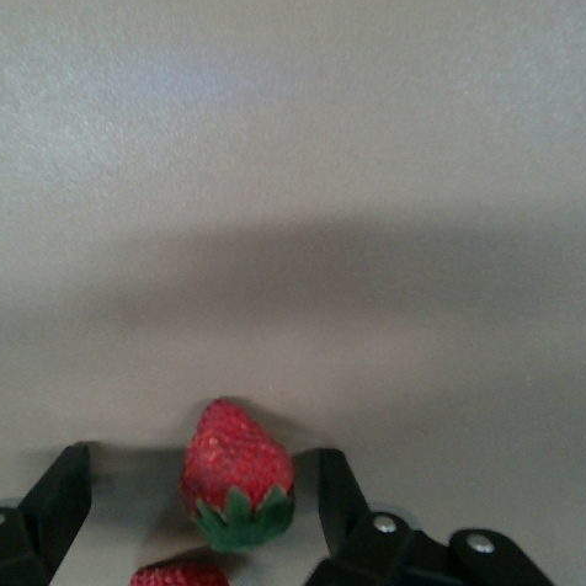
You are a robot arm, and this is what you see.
Query: how much do we shift the wrist sideways to center the fingers on the strawberry seen at <238, 475>
[metres] Format: JSON Positive means right.
Result: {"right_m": 0.010}
